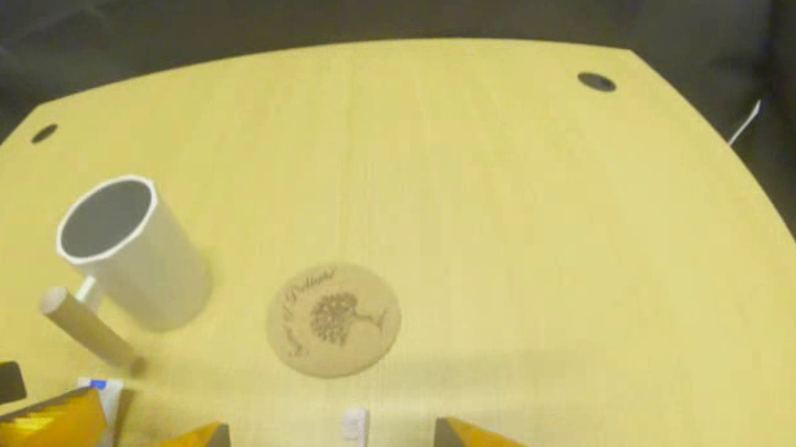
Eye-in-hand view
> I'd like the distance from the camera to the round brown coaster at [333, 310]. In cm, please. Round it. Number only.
29
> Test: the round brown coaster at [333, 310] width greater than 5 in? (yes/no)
No
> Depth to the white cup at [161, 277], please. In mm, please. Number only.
257
